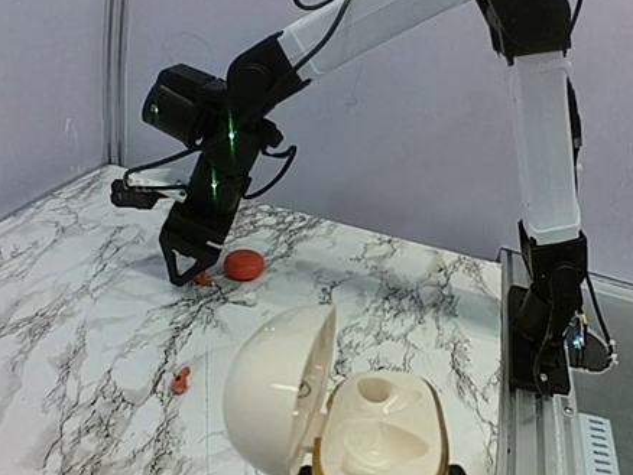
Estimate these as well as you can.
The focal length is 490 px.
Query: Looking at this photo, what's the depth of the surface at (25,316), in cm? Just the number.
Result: 46.9
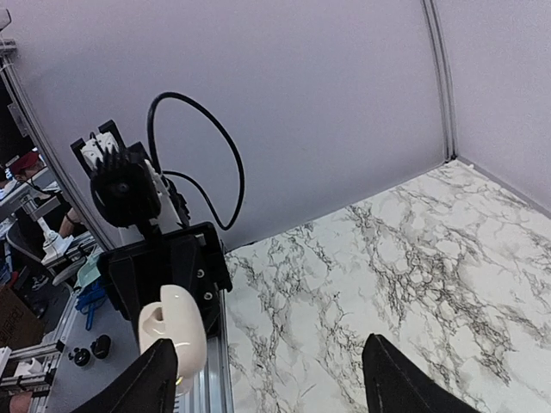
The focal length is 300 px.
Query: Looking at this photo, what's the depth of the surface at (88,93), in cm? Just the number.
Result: 56.1
